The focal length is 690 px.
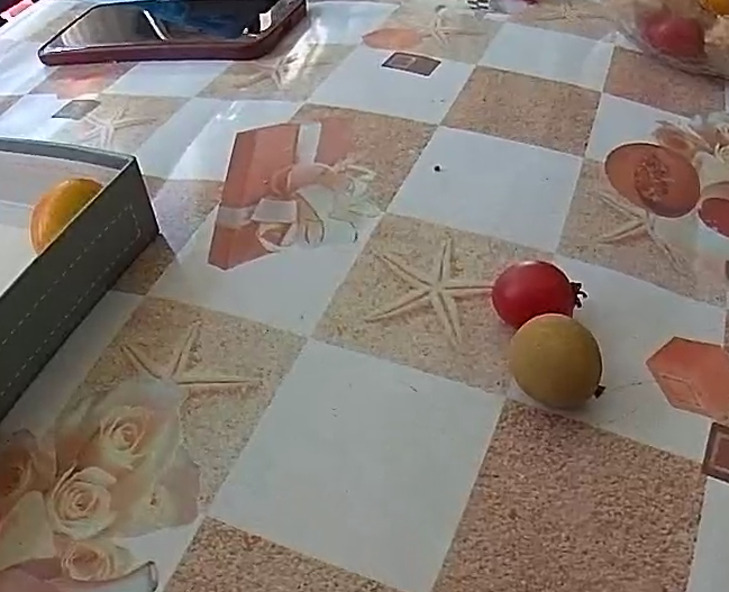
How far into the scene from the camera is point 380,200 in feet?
0.858

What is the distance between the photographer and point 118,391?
0.205 metres

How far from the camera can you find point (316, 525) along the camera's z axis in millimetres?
171

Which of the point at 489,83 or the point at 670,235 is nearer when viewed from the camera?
the point at 670,235

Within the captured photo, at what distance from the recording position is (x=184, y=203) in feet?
0.889

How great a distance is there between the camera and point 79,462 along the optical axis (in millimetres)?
188

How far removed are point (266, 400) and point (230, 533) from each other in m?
0.043

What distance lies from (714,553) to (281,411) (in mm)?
128

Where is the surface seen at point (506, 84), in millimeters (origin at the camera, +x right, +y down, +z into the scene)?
(68, -105, 323)

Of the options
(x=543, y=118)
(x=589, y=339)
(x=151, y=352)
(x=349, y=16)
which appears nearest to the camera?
(x=589, y=339)

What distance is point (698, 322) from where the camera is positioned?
0.704ft

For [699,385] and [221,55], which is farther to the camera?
[221,55]

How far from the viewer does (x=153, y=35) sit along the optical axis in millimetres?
387

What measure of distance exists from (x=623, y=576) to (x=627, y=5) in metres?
0.296

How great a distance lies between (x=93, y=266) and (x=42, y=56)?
9.83 inches

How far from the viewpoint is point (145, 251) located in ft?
0.833

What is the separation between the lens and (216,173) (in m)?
0.283

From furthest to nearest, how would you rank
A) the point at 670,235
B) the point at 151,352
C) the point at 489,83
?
the point at 489,83
the point at 670,235
the point at 151,352

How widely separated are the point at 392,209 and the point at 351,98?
0.086 m

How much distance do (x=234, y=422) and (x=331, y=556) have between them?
0.051 m

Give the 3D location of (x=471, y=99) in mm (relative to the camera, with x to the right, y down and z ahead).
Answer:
(49, -93, 313)

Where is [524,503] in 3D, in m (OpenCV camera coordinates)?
(0.042, 0.053, 0.172)

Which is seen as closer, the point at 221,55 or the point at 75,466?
the point at 75,466
